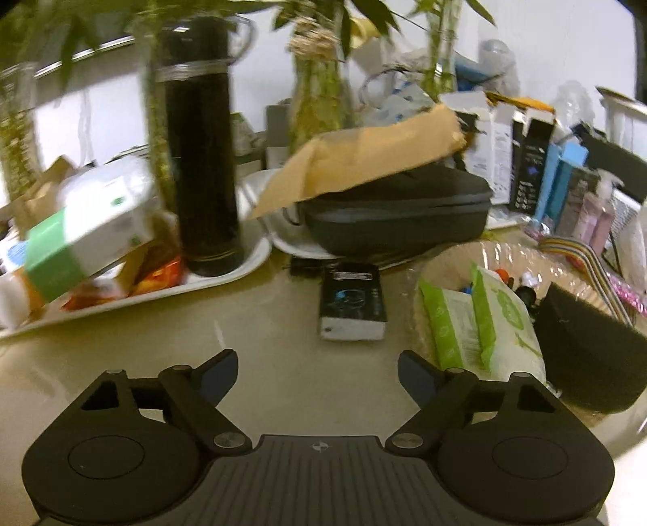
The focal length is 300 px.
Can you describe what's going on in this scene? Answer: A cluttered countertop holds trays and a basket filled with packets, boxes, bottles and a dark case, with green stems in glass vases behind them. A small black box sits in the open space near the middle, and a black two-fingered gripper reaches in from the bottom.
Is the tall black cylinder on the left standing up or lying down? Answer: Standing upright
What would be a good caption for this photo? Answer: A black gripper faces a small dark box on a crowded countertop.
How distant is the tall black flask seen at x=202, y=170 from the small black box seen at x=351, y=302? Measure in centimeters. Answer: 15.5 centimeters
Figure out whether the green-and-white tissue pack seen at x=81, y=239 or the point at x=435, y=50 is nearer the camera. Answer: the green-and-white tissue pack seen at x=81, y=239
